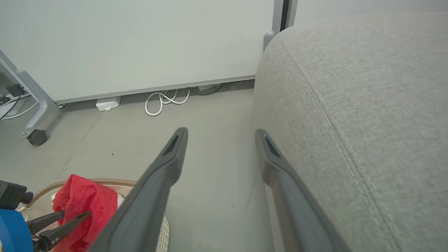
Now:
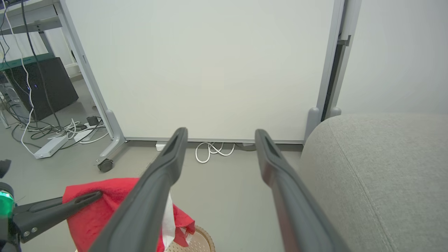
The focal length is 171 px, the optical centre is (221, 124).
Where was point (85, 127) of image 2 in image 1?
[8, 99]
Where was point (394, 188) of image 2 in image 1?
[356, 88]
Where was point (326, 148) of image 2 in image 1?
[276, 63]
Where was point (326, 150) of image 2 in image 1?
[276, 66]
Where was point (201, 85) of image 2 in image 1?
[126, 14]
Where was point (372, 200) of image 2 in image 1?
[328, 108]
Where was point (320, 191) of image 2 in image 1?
[270, 116]
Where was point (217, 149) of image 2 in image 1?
[170, 98]
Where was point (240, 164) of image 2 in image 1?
[196, 110]
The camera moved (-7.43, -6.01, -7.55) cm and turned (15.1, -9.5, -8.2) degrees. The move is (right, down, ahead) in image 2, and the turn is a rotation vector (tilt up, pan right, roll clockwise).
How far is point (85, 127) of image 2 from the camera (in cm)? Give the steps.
Match in image 1: (8, 99)
Lens distortion: too large to triangulate
Depth by eye ~ 119.8 cm
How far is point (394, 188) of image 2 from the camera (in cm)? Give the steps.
Match in image 1: (356, 88)
Lens distortion: too large to triangulate
Depth by eye ~ 21.6 cm
